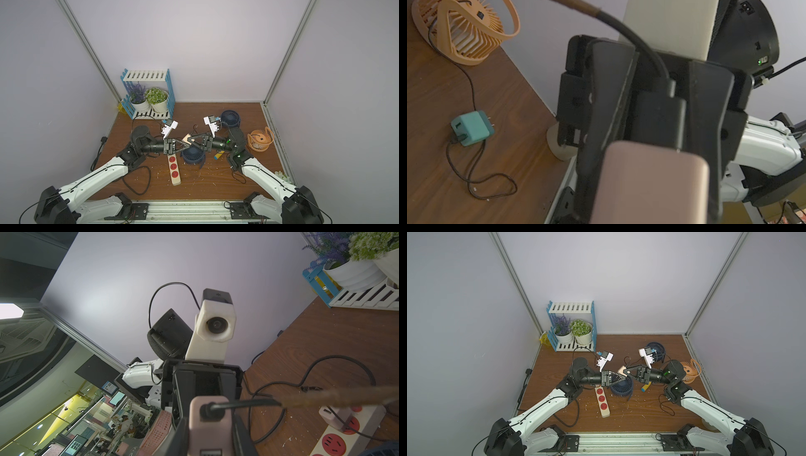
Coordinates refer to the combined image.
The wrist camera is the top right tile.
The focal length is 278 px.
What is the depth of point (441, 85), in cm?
42.5
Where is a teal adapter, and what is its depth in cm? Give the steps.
Position in the image: (470, 129)
Endpoints: (467, 113), (478, 142)
Size in pixels = √((478 - 467)² + (142 - 113)²) = 31 px
Real size ≈ 4.4 cm
Depth = focal length · real size / size in pixels = 278 · 4.4 / 31 = 39.5 cm
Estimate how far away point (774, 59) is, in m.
0.226
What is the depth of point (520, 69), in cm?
67.8
